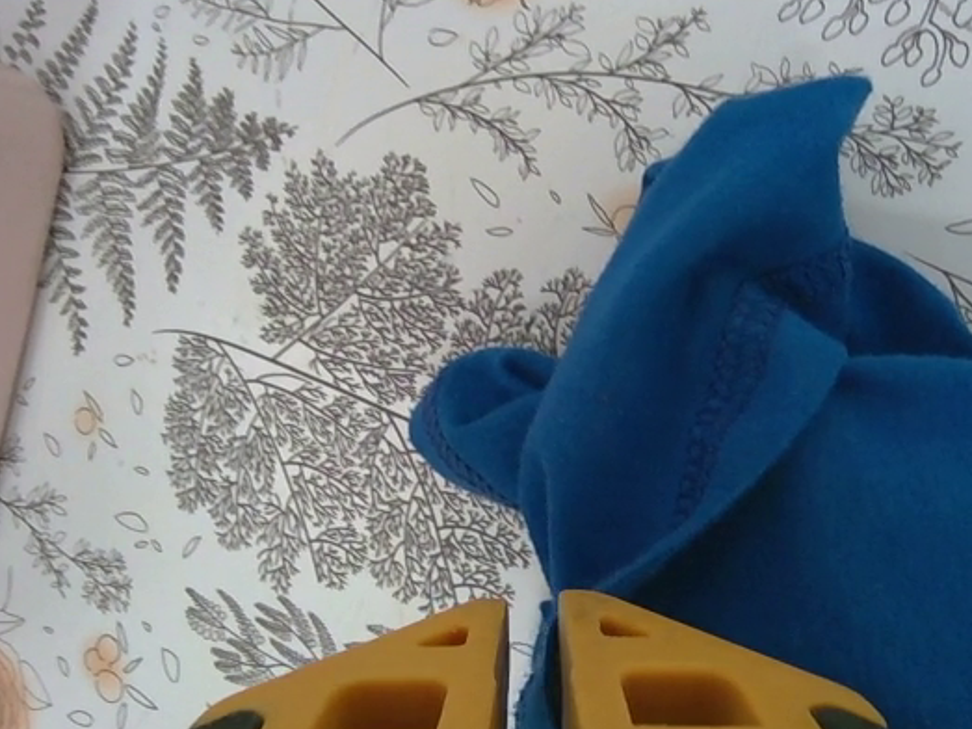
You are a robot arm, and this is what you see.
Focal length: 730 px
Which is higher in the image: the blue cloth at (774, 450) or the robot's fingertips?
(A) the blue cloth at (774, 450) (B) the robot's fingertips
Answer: (A) the blue cloth at (774, 450)
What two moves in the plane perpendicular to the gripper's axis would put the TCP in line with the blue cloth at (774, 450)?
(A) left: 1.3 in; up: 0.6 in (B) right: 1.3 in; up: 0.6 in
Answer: (B) right: 1.3 in; up: 0.6 in
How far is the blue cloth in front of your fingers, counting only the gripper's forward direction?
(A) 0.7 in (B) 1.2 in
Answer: (A) 0.7 in
